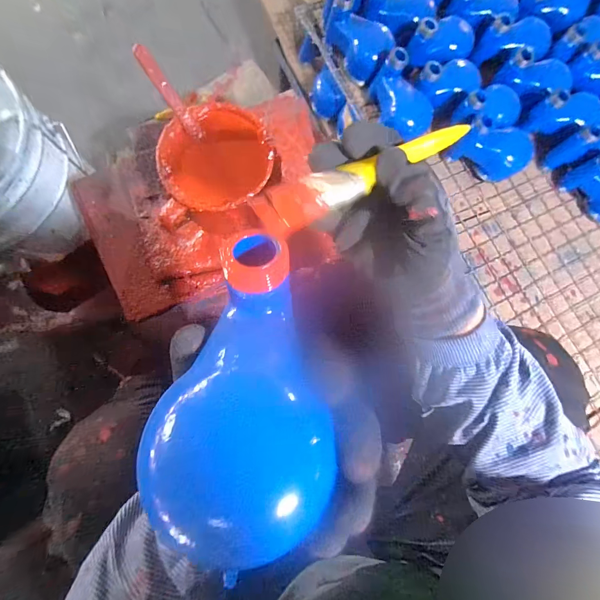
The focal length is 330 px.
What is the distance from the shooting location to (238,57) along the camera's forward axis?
2.899ft

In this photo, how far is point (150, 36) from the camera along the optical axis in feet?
2.74

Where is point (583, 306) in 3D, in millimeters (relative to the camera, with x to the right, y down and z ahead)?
(511, 11, 589)

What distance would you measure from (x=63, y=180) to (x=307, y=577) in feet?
2.13

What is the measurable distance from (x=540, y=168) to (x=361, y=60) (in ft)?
1.30

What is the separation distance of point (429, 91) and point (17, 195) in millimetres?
664

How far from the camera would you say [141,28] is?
0.82 metres

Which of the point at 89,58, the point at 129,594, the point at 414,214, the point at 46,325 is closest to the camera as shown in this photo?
the point at 414,214

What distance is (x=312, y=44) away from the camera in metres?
0.63

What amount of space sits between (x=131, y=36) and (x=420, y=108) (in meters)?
0.76

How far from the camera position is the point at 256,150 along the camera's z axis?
1.300 ft

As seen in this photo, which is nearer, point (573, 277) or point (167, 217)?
point (167, 217)

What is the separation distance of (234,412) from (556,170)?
75.2 cm

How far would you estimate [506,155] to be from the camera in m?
0.56

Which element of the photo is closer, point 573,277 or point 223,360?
point 223,360

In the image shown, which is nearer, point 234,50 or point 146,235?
point 146,235

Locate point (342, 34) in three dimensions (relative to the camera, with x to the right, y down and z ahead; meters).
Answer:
(0.075, -0.464, 0.574)

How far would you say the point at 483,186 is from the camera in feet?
2.05

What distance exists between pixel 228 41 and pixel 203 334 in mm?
1009

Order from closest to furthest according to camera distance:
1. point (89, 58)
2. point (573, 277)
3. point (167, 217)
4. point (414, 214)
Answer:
1. point (414, 214)
2. point (167, 217)
3. point (573, 277)
4. point (89, 58)

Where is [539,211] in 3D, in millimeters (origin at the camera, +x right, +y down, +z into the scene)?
(450, -166, 615)

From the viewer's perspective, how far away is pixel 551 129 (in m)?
0.59

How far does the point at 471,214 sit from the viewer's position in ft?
1.98
